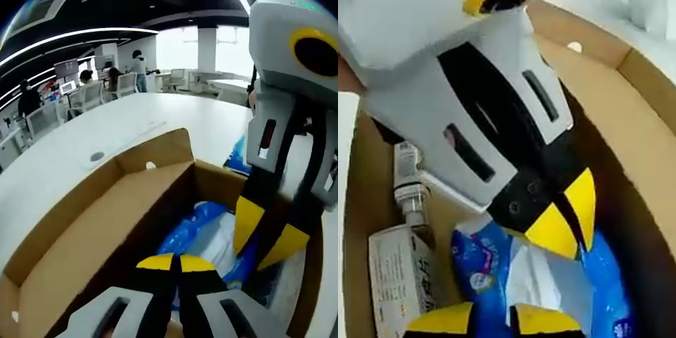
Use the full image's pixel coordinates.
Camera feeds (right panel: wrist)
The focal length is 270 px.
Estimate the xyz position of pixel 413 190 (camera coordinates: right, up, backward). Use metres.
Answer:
(-0.076, -0.017, -0.209)

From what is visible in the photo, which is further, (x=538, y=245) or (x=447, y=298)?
(x=447, y=298)

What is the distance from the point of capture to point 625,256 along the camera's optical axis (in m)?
0.141

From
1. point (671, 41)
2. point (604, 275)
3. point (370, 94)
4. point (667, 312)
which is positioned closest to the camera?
point (370, 94)

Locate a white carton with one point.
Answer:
(396, 287)

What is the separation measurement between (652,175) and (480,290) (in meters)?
0.121

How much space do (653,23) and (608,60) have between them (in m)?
0.234

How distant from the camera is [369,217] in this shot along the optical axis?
6.29 inches

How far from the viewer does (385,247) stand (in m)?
0.143

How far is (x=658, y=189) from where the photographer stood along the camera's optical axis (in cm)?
13.8

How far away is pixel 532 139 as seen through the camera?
0.392 feet

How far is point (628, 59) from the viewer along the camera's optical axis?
0.295 meters

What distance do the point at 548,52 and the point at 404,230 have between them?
186mm

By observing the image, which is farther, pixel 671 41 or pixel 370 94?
pixel 671 41

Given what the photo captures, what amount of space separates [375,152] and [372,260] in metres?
0.098

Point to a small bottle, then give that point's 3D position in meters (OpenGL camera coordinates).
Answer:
(409, 177), at (-0.081, -0.007, -0.216)

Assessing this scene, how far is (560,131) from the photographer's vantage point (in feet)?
0.407

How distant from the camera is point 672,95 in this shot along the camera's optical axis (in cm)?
24.5

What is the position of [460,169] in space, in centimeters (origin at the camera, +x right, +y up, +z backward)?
(-1.7, 0.0, -10.0)
